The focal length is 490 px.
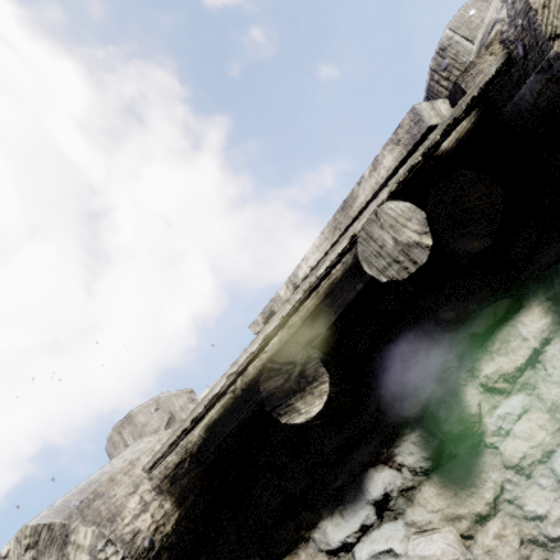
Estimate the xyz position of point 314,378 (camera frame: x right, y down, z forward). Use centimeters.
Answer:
(14, 39, 185)

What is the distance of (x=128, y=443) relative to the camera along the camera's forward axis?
8.22 ft

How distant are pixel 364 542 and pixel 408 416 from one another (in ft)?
1.86

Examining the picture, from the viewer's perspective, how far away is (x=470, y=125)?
211 centimetres

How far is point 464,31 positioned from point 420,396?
160 centimetres

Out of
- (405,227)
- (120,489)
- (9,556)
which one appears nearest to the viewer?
(405,227)

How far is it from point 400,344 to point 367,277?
33 centimetres

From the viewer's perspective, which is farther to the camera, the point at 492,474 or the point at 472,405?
the point at 472,405

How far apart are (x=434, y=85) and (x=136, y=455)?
2.18m

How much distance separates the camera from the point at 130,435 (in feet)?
8.28

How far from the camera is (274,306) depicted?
3.58 meters

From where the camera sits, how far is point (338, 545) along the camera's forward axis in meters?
1.94

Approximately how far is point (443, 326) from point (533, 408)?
1.64ft

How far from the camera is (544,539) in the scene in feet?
5.16

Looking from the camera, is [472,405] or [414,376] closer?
[472,405]

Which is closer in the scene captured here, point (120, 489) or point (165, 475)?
point (120, 489)

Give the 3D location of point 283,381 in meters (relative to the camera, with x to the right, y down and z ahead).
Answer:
(0.02, 0.41, 1.91)

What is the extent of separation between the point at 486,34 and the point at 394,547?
201 centimetres

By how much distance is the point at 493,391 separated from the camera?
1.83 m

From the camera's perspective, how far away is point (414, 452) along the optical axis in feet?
6.28

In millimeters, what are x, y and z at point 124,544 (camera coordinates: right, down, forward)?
(-504, 869, 1573)

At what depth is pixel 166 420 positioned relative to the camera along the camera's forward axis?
2540 mm

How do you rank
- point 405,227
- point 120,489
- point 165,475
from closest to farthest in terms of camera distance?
point 405,227 → point 120,489 → point 165,475
